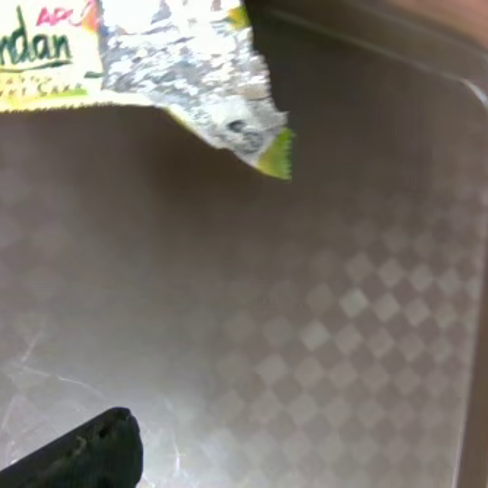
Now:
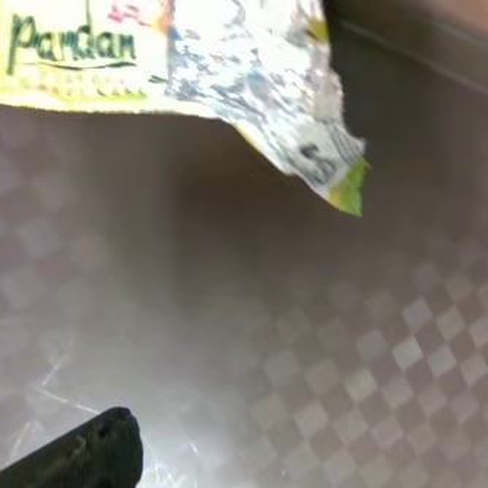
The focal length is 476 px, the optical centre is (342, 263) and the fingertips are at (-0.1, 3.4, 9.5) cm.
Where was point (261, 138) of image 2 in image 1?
[191, 118]
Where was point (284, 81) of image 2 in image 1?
[212, 65]
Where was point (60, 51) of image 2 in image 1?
out of view
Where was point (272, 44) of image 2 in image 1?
[197, 33]
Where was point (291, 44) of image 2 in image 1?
[215, 31]
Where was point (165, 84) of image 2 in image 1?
[102, 78]
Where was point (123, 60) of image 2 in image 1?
[59, 59]
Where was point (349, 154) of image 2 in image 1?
[273, 125]
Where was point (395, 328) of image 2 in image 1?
[340, 281]
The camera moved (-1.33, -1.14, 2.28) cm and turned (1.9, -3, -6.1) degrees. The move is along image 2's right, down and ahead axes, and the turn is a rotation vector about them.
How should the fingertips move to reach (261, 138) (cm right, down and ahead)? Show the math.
Match in image 1: (191, 118)
Lens distortion: small
Without the rotation = (191, 118) rotated by (-1.9, 3, 6.1) degrees = (234, 123)
Disparity in x = 234 − 261 = -27 px
Pixels from centre = 234 − 342 = -108 px
Depth = (focal length × move right − pixels from centre × move ahead) ÷ disparity = (476 × (-1.33) − (-108) × 2.28) ÷ (-27) = (-633.08 − (-246.24)) ÷ (-27) = -386.84 ÷ (-27) = 14.3 cm
Right of the camera = (x − centre x) × depth ÷ focal length = (261 − 342) × 14.3 ÷ 476 = -2.4 cm
Down from the camera = (y − centre y) × depth ÷ focal length = (138 − 263) × 14.3 ÷ 476 = -3.8 cm
From the fingertips = (right, down, depth) − fingertips = (-2.4, -3.8, 14.3) − (-0.1, 3.4, 9.5) = (-2.3, -7.2, 4.8) cm
Between the fingers? no
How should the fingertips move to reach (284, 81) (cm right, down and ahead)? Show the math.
Match in image 1: (212, 65)
Lens distortion: small
Without the rotation = (212, 65) rotated by (-1.9, 3, 6.1) degrees = (260, 74)
Disparity in x = 260 − 284 = -24 px
Pixels from centre = 260 − 342 = -82 px
Depth = (focal length × move right − pixels from centre × move ahead) ÷ disparity = (476 × (-1.33) − (-82) × 2.28) ÷ (-24) = (-633.08 − (-186.96)) ÷ (-24) = -446.12 ÷ (-24) = 18.6 cm
Right of the camera = (x − centre x) × depth ÷ focal length = (284 − 342) × 18.6 ÷ 476 = -2.3 cm
Down from the camera = (y − centre y) × depth ÷ focal length = (81 − 263) × 18.6 ÷ 476 = -7.1 cm
From the fingertips = (right, down, depth) − fingertips = (-2.3, -7.1, 18.6) − (-0.1, 3.4, 9.5) = (-2.2, -10.5, 9.1) cm
Between the fingers? no
